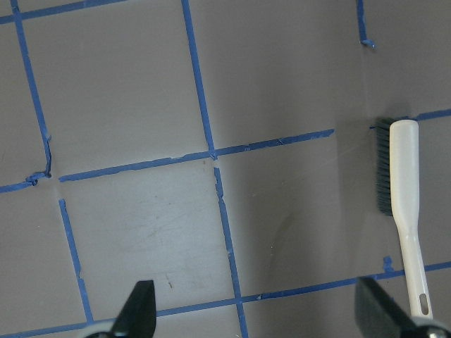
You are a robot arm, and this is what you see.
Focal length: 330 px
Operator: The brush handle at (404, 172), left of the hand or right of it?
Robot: right
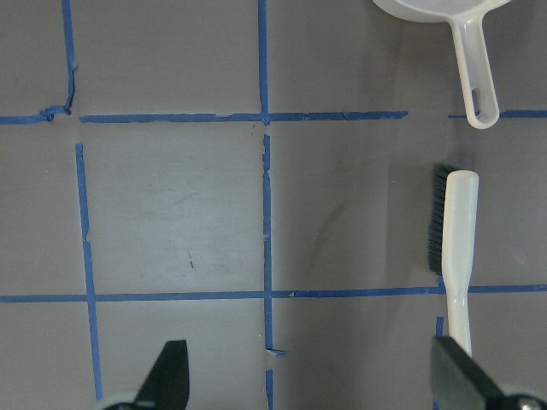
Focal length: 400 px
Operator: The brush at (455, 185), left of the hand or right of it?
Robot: right
